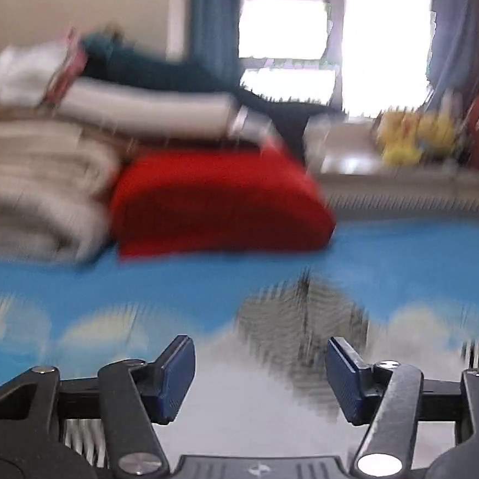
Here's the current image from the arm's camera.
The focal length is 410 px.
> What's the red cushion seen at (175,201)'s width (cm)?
25.4 centimetres
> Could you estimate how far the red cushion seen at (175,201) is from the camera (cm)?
95.9 centimetres
